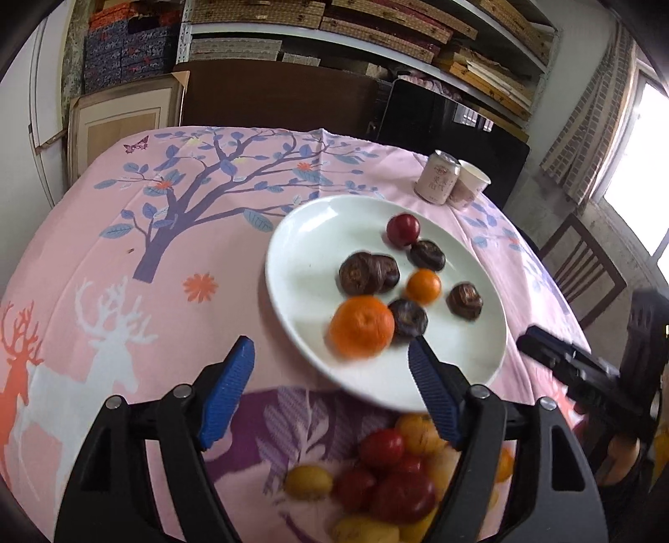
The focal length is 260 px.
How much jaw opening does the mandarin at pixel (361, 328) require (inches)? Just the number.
1.9
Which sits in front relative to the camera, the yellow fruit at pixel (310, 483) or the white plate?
yellow fruit
